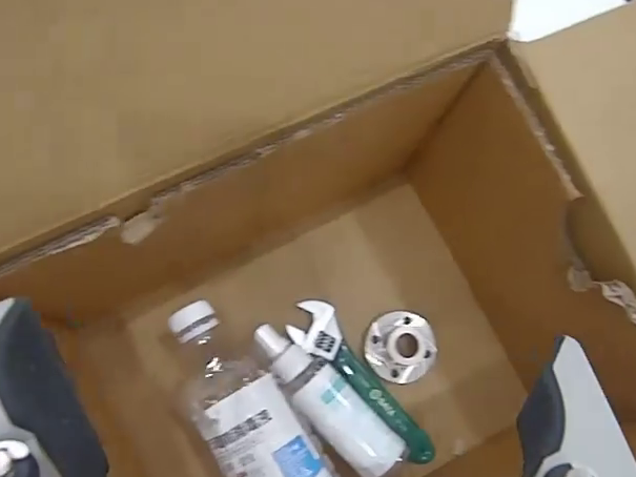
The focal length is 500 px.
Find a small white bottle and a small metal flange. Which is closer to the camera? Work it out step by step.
Small white bottle: pixel (329, 401), depth ≈ 34.4 cm
Small metal flange: pixel (401, 348), depth ≈ 38.9 cm
Comparison: 34.4 < 38.9
Closer: small white bottle
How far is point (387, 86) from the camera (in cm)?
25.3
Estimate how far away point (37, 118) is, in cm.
19.4
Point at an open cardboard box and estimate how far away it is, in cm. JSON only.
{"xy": [520, 196], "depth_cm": 30.7}
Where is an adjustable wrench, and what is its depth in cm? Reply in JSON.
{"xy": [383, 410], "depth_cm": 37.8}
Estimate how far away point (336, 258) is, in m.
0.400
